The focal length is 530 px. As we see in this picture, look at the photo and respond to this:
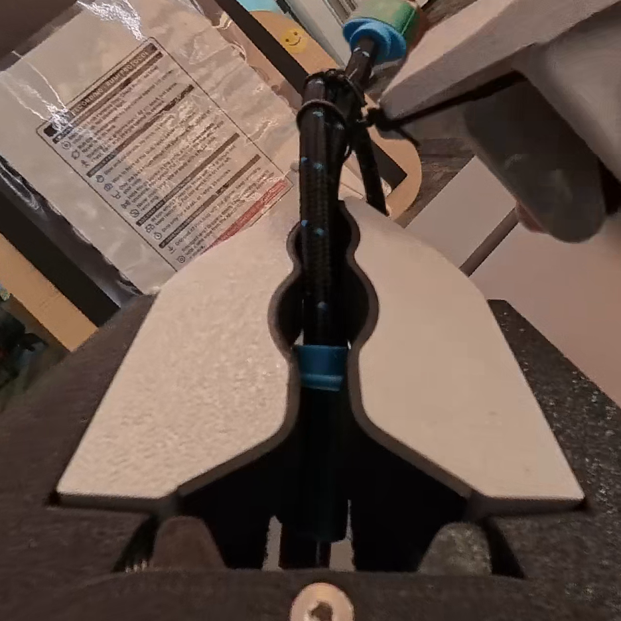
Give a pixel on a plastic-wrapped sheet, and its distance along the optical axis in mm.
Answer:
(133, 131), 445 mm

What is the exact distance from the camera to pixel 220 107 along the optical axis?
17.95 inches

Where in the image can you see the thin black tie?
(371, 121)

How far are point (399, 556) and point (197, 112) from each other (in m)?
0.370

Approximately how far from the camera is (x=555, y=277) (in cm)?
48.0

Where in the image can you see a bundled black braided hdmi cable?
(316, 179)

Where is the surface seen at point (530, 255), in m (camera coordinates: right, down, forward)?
(0.220, -0.061, 0.522)

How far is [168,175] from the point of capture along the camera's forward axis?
0.453m

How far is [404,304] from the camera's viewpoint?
0.308 ft

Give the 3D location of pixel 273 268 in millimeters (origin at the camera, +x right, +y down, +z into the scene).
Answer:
(-7, -9, 102)

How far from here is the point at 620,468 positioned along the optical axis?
6.9 centimetres

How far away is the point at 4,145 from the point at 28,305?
13.1 centimetres

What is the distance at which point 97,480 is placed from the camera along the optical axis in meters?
0.069

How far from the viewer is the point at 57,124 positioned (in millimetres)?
434

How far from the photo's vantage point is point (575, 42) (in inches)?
4.14
